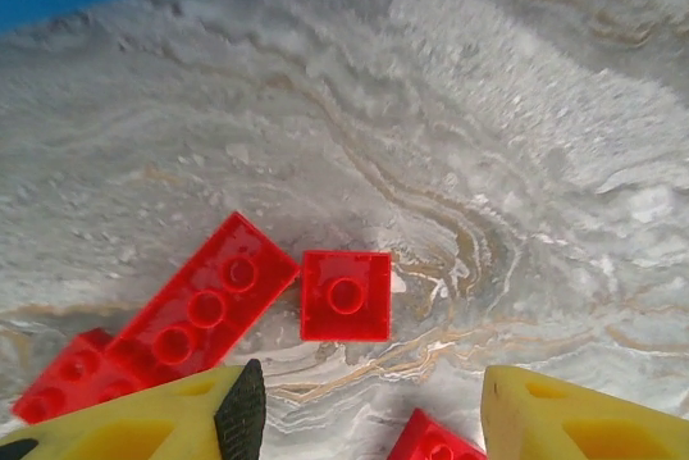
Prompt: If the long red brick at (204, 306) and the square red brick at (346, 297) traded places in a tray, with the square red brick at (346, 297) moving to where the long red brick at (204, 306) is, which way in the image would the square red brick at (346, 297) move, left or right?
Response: left

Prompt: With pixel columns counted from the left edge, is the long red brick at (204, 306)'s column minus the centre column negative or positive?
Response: negative

